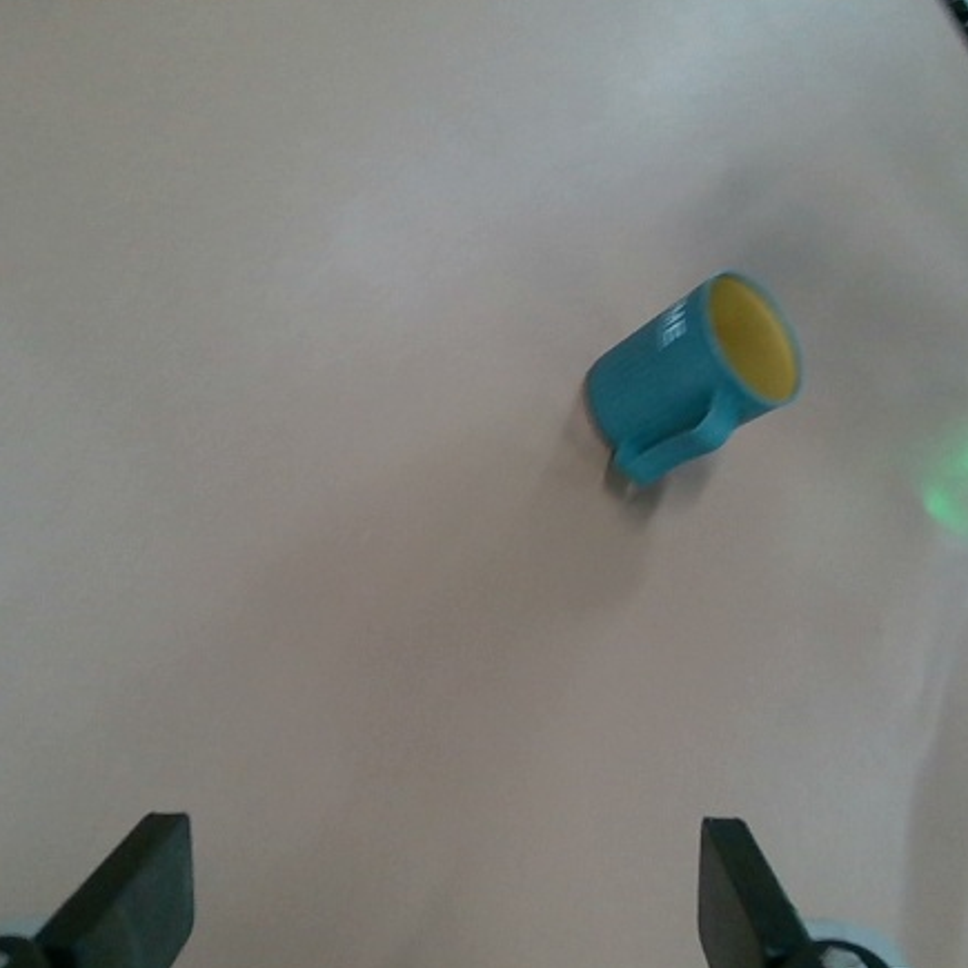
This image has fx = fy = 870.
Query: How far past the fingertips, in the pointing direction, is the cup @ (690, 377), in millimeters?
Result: ~298mm
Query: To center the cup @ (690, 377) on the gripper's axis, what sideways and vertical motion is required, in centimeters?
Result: Right: 10.8cm; up: 10.6cm
